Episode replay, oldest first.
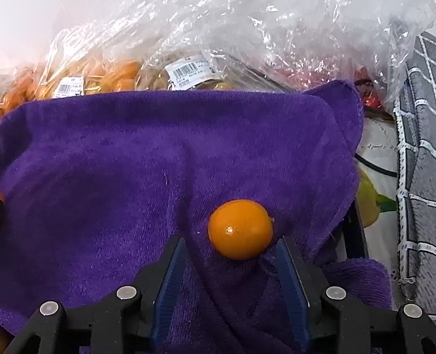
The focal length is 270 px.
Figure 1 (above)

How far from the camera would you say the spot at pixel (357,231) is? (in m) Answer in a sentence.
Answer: The estimated depth of the spot at pixel (357,231) from the camera is 0.121 metres.
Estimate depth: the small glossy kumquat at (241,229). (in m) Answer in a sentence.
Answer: The depth at the small glossy kumquat at (241,229) is 0.131 metres.
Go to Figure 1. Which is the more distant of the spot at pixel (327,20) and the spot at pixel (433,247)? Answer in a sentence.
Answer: Comparing how far the spot at pixel (327,20) and the spot at pixel (433,247) are from the camera, the farther is the spot at pixel (327,20).
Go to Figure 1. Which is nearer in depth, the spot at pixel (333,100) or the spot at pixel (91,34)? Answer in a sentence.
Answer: From the camera's viewpoint, the closer of the spot at pixel (333,100) and the spot at pixel (91,34) is the spot at pixel (333,100).
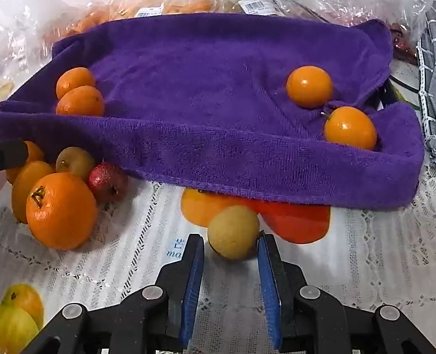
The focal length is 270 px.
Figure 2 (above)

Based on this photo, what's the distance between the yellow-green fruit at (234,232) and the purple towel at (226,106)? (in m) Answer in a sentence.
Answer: The yellow-green fruit at (234,232) and the purple towel at (226,106) are 0.111 metres apart.
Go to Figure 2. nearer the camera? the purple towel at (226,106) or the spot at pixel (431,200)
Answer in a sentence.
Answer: Comparing how far the purple towel at (226,106) and the spot at pixel (431,200) are from the camera, the nearer is the spot at pixel (431,200).
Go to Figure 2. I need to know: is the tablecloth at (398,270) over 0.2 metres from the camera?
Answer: no
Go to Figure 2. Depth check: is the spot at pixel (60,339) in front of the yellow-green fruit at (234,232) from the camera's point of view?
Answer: yes
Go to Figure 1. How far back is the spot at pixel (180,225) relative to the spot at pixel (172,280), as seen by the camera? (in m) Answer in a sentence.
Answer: Seen from the camera, the spot at pixel (180,225) lies further off than the spot at pixel (172,280) by about 0.073 metres.
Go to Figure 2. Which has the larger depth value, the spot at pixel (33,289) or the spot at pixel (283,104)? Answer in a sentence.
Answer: Comparing the spot at pixel (283,104) and the spot at pixel (33,289), the more distant object is the spot at pixel (283,104).
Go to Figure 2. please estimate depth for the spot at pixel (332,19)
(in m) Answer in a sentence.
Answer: The distance from the camera to the spot at pixel (332,19) is 0.263 metres.
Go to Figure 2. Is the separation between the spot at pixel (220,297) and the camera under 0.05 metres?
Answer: no
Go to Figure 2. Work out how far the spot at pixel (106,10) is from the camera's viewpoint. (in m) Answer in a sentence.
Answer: Looking through the camera, the spot at pixel (106,10) is about 0.366 metres away.
